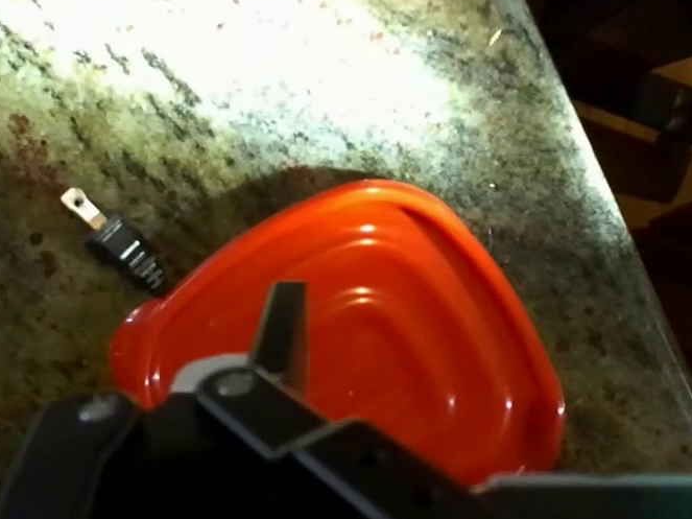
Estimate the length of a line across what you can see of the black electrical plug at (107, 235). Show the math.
Real span ≈ 4.7 cm
Edge pixels: (66, 206), (165, 278)
Apparent span = sqrt((165 - 66)^2 + (278 - 206)^2) = 122 px
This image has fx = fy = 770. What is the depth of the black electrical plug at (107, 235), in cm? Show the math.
Depth = focal length * real span / apparent span = 770 * 4.7 / 122 = 29.7 cm
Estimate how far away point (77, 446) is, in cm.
9.9
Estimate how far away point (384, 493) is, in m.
0.085
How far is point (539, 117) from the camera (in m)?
0.318
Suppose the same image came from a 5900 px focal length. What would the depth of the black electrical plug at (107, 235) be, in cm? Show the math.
Depth = focal length * real span / apparent span = 5900 * 4.7 / 122 = 227.3 cm
